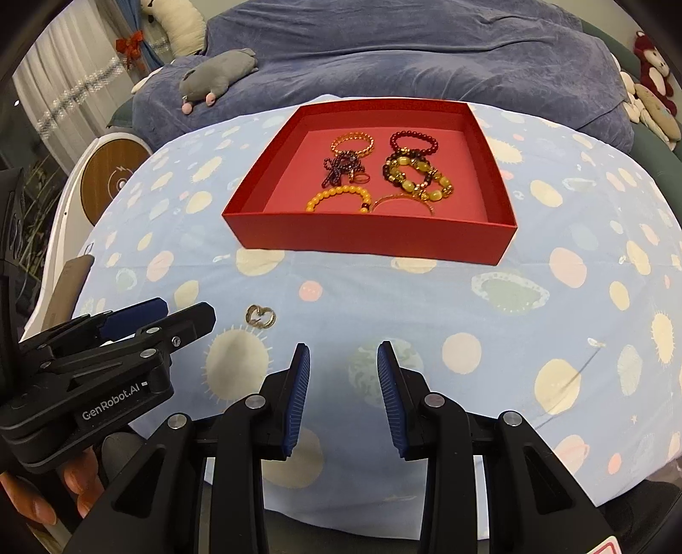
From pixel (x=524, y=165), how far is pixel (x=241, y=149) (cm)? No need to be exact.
Around 43 cm
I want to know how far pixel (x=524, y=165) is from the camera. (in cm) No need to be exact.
Around 26 cm
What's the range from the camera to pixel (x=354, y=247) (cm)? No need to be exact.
Around 22 cm
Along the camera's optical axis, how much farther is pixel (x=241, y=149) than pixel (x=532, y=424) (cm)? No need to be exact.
Around 25 cm
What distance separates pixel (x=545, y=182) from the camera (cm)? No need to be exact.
Around 24 cm
